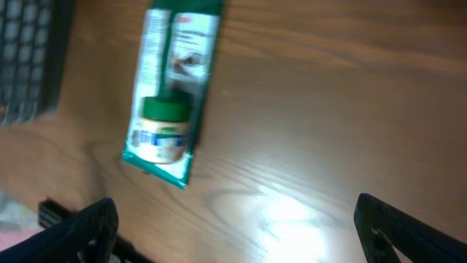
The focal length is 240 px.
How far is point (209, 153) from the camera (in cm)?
35.8
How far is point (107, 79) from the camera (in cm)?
44.5
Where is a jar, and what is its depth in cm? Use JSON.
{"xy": [166, 112], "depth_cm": 30.4}
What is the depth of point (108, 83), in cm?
44.6
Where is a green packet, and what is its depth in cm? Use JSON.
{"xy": [182, 21], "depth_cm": 33.7}
